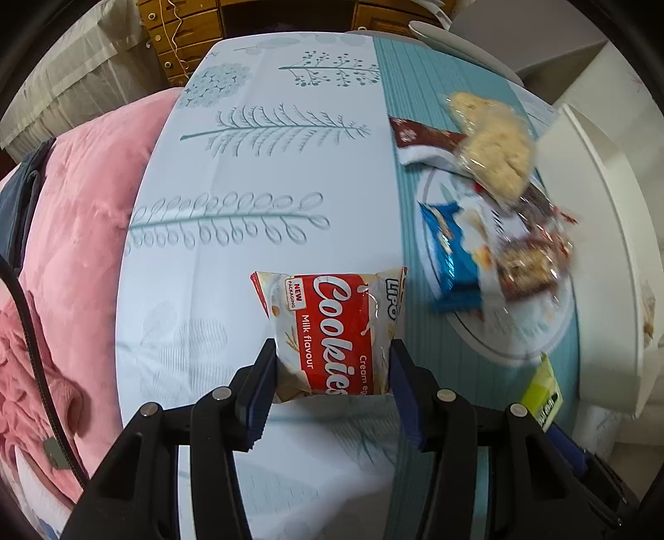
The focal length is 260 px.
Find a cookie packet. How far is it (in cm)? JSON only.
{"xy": [333, 323], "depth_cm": 11.2}
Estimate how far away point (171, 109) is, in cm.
18.1
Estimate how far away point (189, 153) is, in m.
0.167
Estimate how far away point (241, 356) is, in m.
0.143
